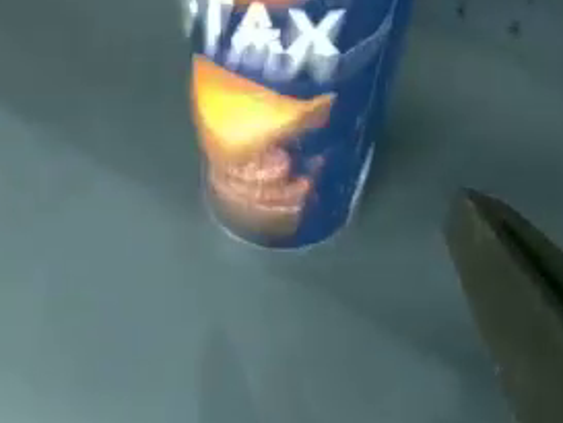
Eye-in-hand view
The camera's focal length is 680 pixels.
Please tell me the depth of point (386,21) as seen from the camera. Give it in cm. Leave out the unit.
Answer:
18.9
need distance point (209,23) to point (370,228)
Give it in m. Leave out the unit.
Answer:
0.131
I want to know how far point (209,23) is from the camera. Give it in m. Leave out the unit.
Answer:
0.184
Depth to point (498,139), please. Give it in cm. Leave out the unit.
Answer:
31.7
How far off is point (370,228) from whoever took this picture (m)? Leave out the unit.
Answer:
0.289
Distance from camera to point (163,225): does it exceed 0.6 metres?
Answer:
nope
